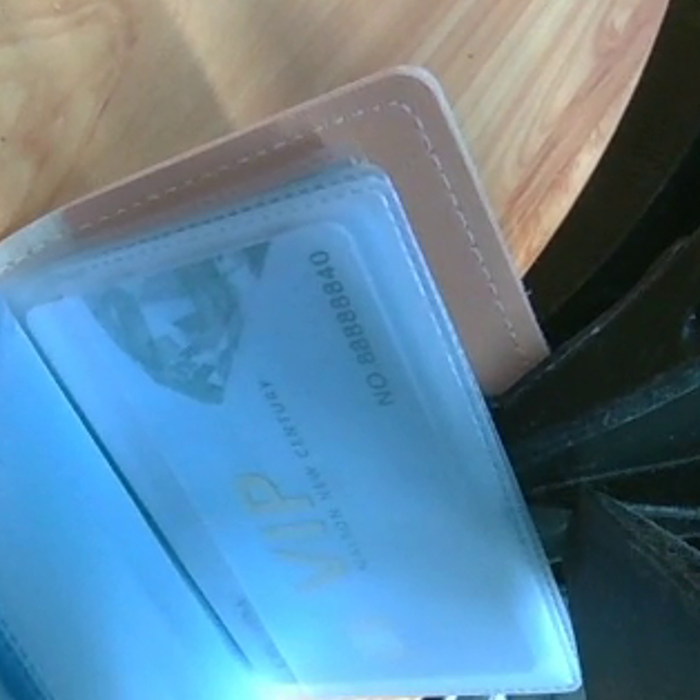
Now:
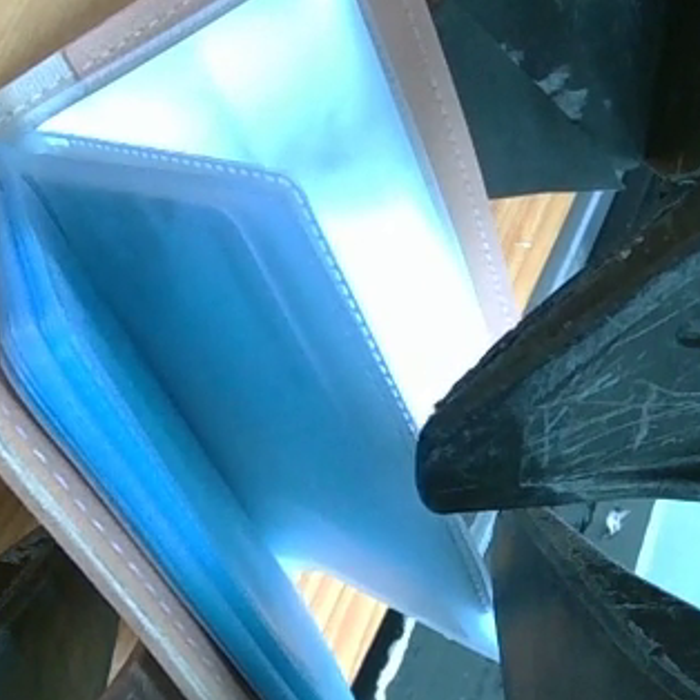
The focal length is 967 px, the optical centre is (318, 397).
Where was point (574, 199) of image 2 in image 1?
hidden
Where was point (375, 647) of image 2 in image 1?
out of view
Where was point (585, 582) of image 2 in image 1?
on the gripper
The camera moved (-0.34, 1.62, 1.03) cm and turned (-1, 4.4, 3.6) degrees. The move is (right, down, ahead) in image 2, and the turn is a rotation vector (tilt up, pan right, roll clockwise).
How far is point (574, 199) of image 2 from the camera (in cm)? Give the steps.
Same point in image 1: hidden, so can't triangulate
Depth ≈ 30.7 cm
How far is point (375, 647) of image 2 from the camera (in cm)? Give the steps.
Same point in image 1: out of view, so can't triangulate
Depth ≈ 22.9 cm
